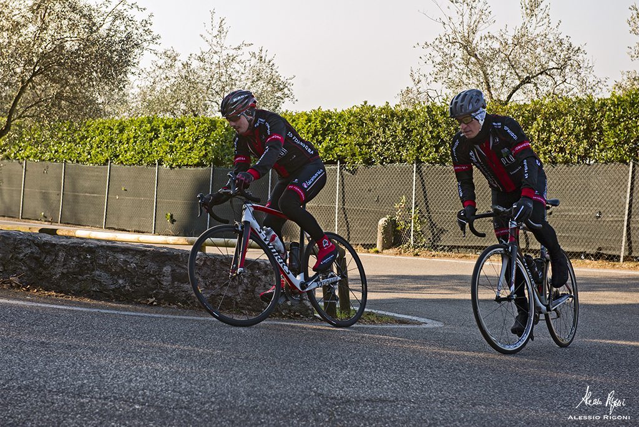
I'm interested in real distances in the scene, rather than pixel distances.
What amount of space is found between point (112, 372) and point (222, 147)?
18.9 meters

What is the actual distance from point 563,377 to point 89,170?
77.2ft

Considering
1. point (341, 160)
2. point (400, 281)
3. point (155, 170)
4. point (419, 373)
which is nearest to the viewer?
point (419, 373)

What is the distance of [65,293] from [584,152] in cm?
1220

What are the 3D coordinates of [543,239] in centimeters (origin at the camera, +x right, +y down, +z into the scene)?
(188, 22, 604)

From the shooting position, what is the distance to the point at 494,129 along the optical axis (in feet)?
18.8

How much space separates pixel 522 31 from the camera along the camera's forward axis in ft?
95.7

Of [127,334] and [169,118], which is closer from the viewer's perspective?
[127,334]

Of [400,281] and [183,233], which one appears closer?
[400,281]

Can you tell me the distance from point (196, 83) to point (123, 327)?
39.2 metres

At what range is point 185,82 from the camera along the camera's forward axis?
143ft

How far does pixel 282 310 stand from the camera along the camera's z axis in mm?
6820

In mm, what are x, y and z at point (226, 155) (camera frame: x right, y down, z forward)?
(-2916, -1836, 22625)

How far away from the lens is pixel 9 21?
15.4 metres

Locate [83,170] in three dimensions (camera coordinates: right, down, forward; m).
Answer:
(-8.58, -1.56, 26.19)

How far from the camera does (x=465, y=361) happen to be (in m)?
5.14

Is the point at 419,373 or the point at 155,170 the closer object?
the point at 419,373

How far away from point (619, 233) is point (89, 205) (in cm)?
1815

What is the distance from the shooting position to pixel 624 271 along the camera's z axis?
44.3 feet

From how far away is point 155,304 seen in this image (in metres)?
6.80

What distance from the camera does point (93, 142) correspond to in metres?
26.2

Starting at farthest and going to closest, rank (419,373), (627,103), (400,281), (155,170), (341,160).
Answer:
(155,170) > (341,160) > (627,103) > (400,281) > (419,373)

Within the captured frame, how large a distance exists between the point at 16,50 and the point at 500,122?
1276cm
